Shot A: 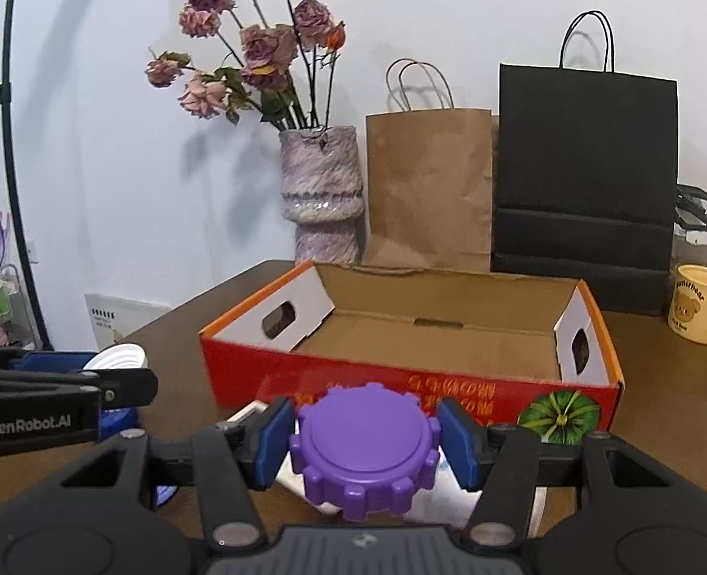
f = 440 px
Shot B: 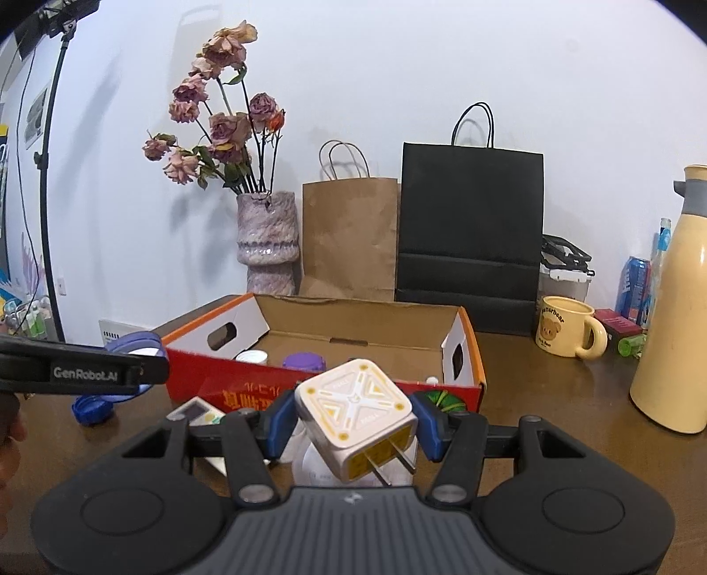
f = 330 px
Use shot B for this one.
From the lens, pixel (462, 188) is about 501 mm away.
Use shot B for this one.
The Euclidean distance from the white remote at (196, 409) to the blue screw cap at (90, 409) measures 132 mm.
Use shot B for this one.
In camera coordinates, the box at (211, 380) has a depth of 299 mm.
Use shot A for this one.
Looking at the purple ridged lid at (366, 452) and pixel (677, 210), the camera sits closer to the purple ridged lid at (366, 452).
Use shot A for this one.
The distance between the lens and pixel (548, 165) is 516 mm.
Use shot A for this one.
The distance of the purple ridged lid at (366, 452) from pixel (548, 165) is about 515 mm.
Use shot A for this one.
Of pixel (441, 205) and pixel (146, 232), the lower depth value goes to pixel (441, 205).
